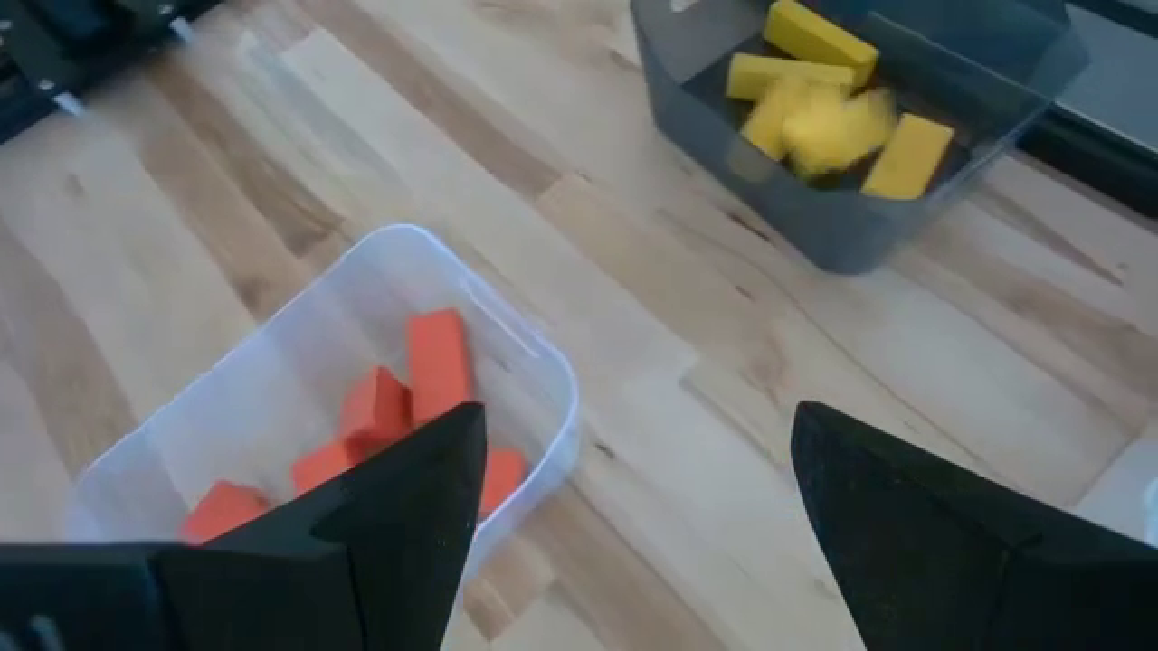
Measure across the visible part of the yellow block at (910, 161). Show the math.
Real size ≈ 3.0 cm
Edge pixels: (884, 148), (932, 173)
Apparent size = √((932 - 884)² + (173 - 148)²) = 54 px
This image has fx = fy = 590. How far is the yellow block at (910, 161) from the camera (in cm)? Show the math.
Depth = focal length × real size / apparent size = 590 × 3.0 / 54 = 32.8 cm
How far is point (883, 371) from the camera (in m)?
0.30
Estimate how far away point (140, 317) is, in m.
0.38
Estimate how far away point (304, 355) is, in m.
0.34
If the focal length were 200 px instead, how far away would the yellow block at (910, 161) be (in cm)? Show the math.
Depth = focal length × real size / apparent size = 200 × 3.0 / 54 = 11.1 cm
